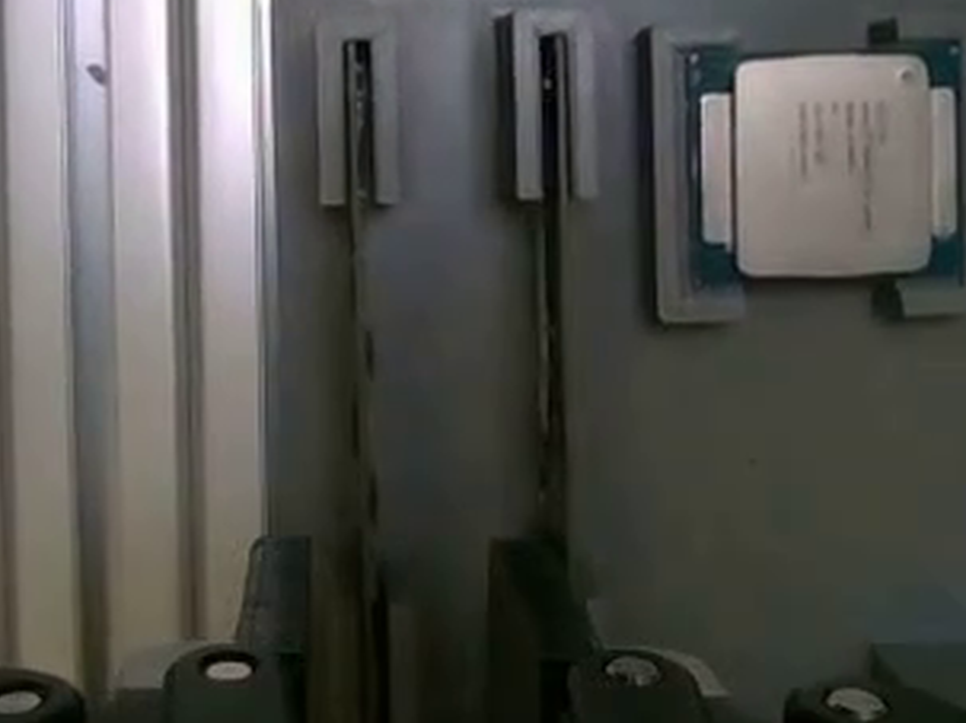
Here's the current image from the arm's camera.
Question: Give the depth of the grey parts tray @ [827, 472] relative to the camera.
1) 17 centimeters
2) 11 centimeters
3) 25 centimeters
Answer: 3) 25 centimeters

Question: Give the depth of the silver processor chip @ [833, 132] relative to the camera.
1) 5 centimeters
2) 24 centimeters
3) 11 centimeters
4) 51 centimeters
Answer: 2) 24 centimeters

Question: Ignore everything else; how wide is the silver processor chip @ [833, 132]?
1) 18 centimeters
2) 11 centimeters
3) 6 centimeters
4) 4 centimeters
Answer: 4) 4 centimeters

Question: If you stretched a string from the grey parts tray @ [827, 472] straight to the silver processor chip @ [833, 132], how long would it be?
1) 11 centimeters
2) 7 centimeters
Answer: 2) 7 centimeters

